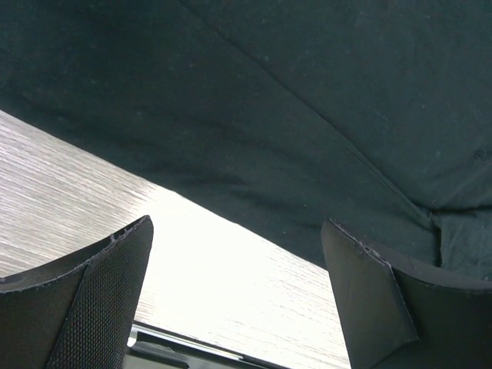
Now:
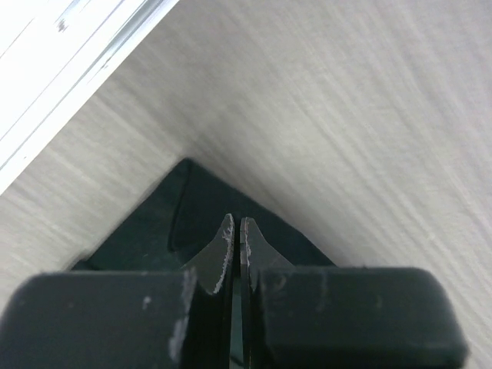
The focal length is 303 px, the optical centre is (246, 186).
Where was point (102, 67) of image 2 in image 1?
out of view
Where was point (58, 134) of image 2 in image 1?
out of view
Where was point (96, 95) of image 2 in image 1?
out of view
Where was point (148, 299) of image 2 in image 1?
on the gripper
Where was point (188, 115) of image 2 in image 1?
out of view
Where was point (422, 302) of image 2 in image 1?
on the gripper
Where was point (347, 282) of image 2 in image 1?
on the gripper
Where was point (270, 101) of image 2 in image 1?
out of view
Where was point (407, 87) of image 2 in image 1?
out of view
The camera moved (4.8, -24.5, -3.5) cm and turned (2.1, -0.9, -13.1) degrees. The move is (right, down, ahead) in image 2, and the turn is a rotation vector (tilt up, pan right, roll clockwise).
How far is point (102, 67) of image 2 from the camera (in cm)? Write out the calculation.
Match in image 1: out of view, so can't triangulate
Estimated depth ~ 18.7 cm
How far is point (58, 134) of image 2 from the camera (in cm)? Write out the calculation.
Match in image 1: out of view, so can't triangulate
Estimated depth ~ 19.3 cm
